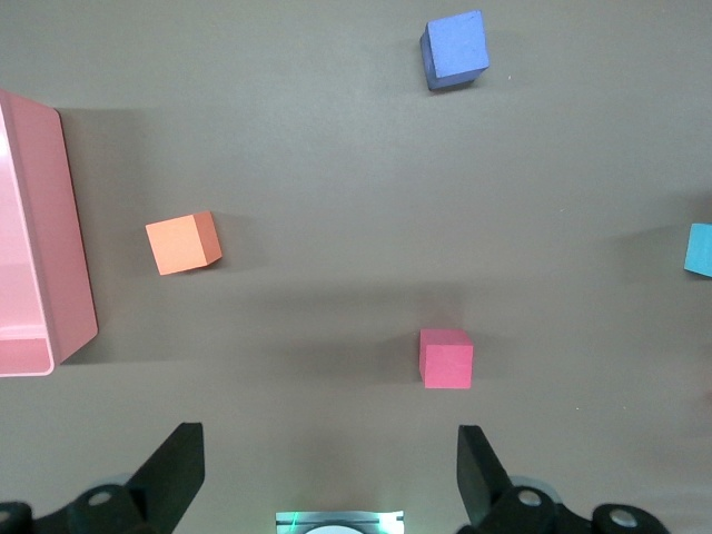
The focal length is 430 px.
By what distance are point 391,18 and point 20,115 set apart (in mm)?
425

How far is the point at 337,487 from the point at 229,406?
0.20m

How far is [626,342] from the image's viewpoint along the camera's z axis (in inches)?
23.31

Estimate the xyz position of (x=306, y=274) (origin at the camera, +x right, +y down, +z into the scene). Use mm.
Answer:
(-70, 3, 574)

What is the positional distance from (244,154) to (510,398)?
1.615 ft

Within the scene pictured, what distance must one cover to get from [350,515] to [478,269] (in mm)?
420

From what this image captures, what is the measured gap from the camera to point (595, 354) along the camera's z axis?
23.49 inches

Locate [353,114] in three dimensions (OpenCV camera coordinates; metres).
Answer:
(-0.008, -0.195, 0.531)

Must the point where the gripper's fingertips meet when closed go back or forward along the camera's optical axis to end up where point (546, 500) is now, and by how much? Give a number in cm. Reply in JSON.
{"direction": "back", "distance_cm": 6.0}

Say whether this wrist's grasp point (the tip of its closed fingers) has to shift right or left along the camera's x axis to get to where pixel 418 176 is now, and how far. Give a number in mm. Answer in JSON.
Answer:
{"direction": "right", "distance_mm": 86}

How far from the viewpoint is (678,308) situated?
1.908 feet

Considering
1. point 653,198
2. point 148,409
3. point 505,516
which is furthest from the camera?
point 148,409

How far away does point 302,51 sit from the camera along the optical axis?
0.52m

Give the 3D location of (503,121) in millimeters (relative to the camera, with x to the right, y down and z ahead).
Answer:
(178, -186, 532)

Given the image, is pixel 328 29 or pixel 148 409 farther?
pixel 148 409

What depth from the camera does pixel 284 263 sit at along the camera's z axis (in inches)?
22.51

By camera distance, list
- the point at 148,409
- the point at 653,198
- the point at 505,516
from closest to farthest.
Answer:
the point at 505,516
the point at 653,198
the point at 148,409

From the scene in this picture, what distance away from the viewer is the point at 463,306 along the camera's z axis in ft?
1.91

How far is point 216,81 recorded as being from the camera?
52.5 centimetres

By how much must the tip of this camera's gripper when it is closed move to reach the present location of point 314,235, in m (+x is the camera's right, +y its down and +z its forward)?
(-0.049, -0.110, 0.399)

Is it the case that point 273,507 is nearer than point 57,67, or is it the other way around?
point 57,67

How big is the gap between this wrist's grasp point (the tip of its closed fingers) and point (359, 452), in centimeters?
50.8

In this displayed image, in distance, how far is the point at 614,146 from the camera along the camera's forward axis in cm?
53.7

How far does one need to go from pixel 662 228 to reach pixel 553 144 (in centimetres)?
18.6

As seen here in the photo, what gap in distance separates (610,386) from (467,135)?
40.6 centimetres

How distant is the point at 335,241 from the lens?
0.56m

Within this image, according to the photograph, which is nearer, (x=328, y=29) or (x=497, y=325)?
(x=328, y=29)
